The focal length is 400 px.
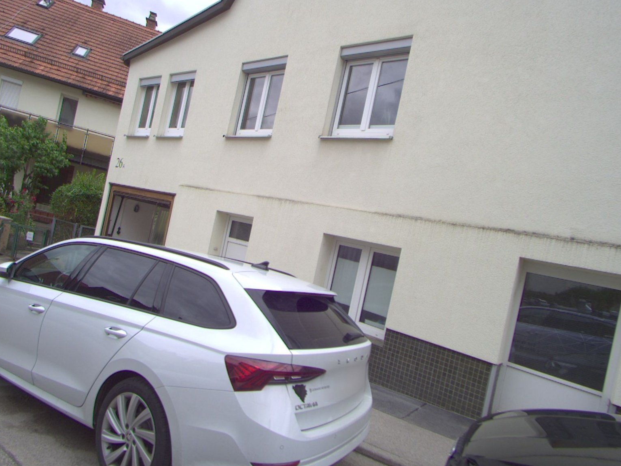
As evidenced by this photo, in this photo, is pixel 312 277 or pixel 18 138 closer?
pixel 312 277

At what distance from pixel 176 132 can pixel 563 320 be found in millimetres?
8080

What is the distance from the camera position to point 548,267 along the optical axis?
4592mm

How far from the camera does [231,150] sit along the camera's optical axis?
7.61m

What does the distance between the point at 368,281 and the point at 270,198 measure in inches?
87.3

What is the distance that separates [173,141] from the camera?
881 centimetres

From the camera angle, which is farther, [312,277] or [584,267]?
[312,277]

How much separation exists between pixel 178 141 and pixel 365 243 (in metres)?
5.05

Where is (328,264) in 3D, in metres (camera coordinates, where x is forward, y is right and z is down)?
(6.23, 0.27, 0.47)

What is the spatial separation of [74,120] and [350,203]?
17560mm

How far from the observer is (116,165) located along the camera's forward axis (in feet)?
33.3

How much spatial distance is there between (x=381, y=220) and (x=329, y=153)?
1396 mm

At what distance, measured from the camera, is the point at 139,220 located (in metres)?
10.9

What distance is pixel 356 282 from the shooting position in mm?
5967

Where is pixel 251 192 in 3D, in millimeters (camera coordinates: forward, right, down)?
(7131, -1067, -699)

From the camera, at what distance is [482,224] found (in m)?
4.85

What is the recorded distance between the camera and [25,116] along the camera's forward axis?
57.6 feet

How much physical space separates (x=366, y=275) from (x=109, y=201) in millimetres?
7527

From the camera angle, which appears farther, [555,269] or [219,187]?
[219,187]

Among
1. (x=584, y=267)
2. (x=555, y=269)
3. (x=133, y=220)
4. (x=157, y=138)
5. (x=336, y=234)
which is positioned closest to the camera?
(x=584, y=267)

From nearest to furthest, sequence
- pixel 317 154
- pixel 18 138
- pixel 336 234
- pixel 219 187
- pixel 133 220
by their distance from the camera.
pixel 336 234 < pixel 317 154 < pixel 219 187 < pixel 133 220 < pixel 18 138

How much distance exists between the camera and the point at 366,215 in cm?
569

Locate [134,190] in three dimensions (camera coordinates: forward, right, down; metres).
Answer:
(9.54, -4.29, -0.99)
